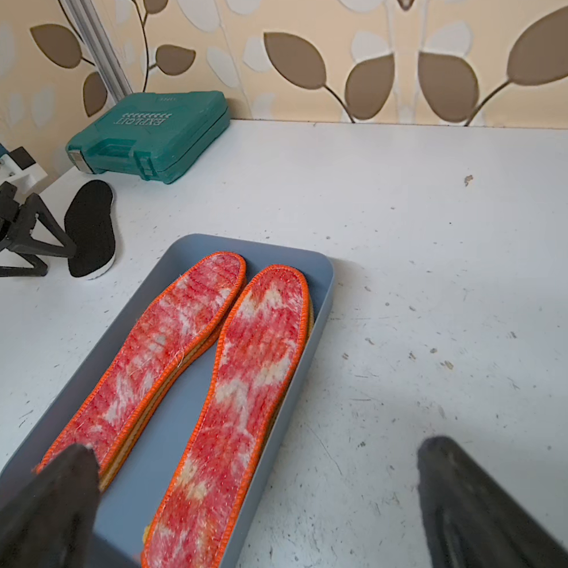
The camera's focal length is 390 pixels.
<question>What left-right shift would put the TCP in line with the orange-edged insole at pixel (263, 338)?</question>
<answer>right: 0.8 cm</answer>
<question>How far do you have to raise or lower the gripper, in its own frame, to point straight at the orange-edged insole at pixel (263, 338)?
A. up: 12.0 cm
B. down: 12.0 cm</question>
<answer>B</answer>
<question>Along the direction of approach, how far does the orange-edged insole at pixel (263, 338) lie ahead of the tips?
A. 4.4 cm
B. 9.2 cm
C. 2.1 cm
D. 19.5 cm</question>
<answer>D</answer>
